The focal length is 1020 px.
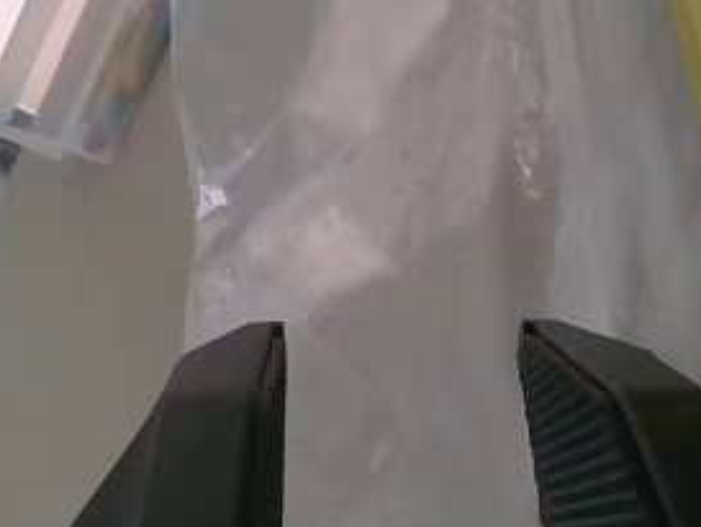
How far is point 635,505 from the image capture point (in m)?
0.071

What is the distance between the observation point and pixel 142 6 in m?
0.450

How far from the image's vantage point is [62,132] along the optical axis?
449 mm

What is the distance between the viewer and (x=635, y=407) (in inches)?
3.05

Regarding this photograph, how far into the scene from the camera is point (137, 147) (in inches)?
17.41

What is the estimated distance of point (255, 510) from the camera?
0.224 ft

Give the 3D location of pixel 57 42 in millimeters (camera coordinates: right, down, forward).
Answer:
(-142, -107, 492)

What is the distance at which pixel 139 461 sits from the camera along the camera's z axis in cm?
7.5

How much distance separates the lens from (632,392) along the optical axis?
7.9 centimetres

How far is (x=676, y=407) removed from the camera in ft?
0.255
